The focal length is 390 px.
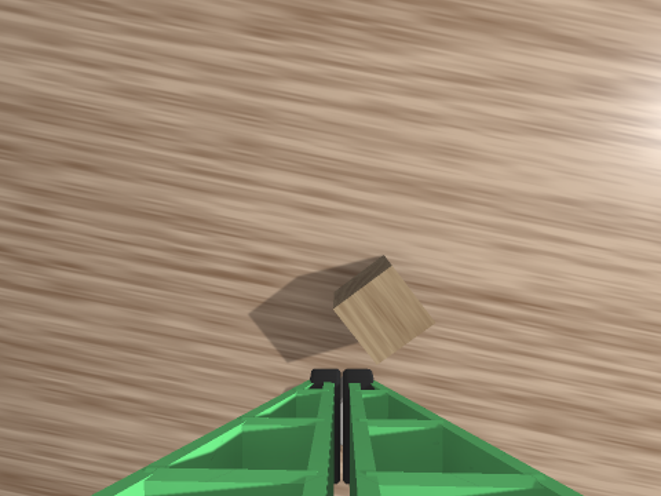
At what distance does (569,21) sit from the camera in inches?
9.26

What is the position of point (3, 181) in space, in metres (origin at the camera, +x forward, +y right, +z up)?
(0.255, -0.211, 0.043)

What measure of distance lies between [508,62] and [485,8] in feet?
0.112

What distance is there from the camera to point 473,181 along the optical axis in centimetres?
24.8

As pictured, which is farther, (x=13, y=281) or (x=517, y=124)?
(x=13, y=281)

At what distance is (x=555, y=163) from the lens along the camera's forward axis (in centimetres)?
24.6

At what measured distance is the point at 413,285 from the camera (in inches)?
10.15

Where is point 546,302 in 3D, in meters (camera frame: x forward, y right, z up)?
(0.257, 0.140, -0.036)

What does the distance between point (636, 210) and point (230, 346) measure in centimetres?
27.6

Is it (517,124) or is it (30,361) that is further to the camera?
(30,361)

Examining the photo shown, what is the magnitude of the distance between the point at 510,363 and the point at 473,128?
6.09 inches

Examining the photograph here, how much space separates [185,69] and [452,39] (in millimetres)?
164

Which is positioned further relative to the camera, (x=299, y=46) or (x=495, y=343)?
(x=495, y=343)

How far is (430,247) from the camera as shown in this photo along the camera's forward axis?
0.834ft

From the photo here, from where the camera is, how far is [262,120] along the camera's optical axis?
24.7cm

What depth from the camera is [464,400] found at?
0.267 meters

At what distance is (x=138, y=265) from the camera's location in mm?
260
